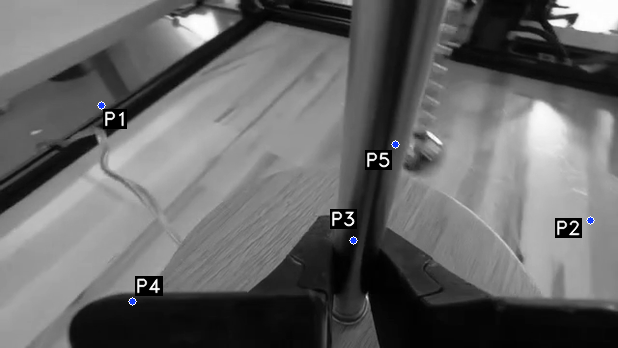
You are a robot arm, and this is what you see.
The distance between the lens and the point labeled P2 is 283 millimetres.
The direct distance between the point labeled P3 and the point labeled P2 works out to 319 millimetres.
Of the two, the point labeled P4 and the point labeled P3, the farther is the point labeled P3.
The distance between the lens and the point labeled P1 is 403 millimetres.
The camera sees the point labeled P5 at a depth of 61 millimetres.
